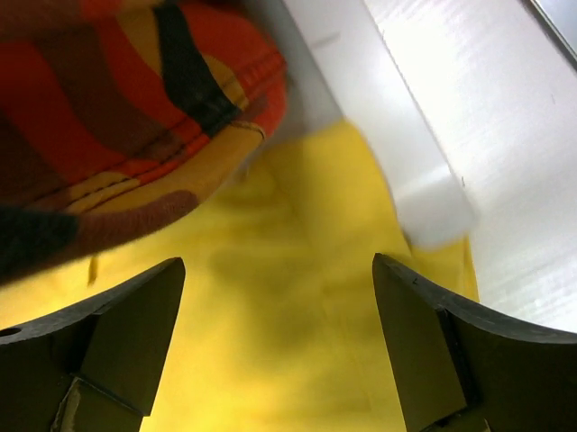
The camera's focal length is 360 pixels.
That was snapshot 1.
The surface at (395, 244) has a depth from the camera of 0.168 metres.
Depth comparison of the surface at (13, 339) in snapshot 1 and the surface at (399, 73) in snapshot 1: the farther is the surface at (399, 73) in snapshot 1.
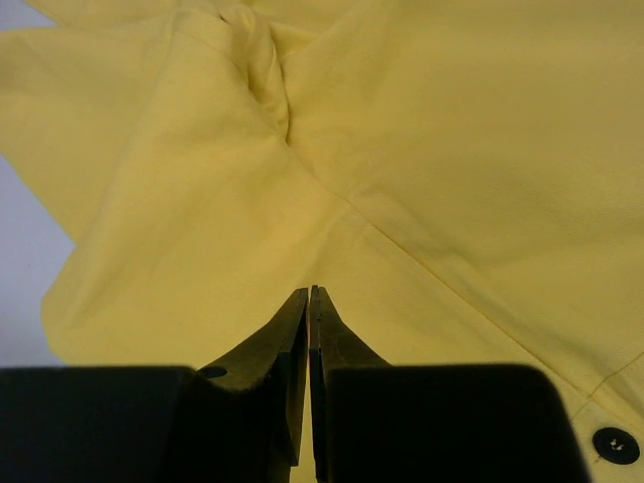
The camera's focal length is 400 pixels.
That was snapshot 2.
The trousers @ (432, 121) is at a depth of 0.261 metres.
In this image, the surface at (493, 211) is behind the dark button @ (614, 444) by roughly 0.048 metres.
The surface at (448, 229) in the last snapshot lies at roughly 0.244 metres from the camera.
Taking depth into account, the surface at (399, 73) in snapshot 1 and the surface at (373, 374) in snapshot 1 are 0.147 metres apart.
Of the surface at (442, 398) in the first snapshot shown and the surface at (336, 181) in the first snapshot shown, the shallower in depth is the surface at (442, 398) in the first snapshot shown.
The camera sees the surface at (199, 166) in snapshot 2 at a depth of 0.279 metres.
